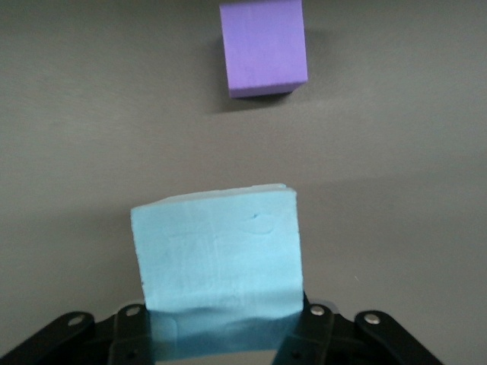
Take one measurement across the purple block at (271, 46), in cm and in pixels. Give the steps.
Physical size ≈ 6.3 cm
Edge pixels: (224, 51), (304, 43)
Size in the image = √((304 − 224)² + (51 − 43)²) = 80 px
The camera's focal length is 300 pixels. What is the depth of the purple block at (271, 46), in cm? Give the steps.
Depth = focal length × physical size ÷ size in the image = 300 × 6.3 ÷ 80 = 23.6 cm
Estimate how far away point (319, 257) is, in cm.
31.5
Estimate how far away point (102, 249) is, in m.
0.305
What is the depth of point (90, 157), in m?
0.289
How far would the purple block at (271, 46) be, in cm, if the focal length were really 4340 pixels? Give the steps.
Depth = focal length × physical size ÷ size in the image = 4340 × 6.3 ÷ 80 = 341.8 cm
